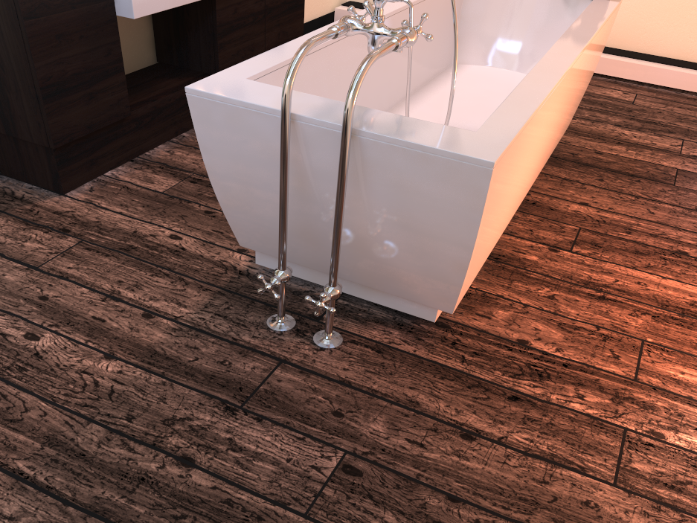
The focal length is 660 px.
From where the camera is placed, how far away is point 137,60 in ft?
10.4

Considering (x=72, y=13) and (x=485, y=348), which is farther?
(x=72, y=13)

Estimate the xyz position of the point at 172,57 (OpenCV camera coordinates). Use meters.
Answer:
(-0.85, -0.98, 3.22)

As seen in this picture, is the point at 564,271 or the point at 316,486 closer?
the point at 316,486

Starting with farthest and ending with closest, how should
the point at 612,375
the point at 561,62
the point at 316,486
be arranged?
the point at 561,62
the point at 612,375
the point at 316,486

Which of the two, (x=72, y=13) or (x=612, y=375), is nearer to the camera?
(x=612, y=375)

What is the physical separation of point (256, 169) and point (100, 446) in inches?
31.3

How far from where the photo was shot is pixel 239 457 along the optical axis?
5.09ft

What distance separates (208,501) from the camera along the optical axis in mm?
1448

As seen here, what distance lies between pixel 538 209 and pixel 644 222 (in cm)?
42

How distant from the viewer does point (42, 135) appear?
2357 millimetres

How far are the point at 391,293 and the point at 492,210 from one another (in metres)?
0.45

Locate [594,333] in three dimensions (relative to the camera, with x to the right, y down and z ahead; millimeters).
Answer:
(762, 224, 2039)

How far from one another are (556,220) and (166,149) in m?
1.69

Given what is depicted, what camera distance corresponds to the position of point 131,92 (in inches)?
114

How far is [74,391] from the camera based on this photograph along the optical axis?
168 centimetres

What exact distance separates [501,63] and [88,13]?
1.90m

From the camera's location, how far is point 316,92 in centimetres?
214

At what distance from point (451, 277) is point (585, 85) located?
167cm

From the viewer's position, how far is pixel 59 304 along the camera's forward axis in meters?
1.96

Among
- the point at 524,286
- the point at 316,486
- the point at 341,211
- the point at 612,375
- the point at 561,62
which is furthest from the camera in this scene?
the point at 524,286

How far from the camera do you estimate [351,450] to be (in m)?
1.59

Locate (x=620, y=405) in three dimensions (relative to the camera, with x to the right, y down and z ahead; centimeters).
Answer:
(74, 39, 179)
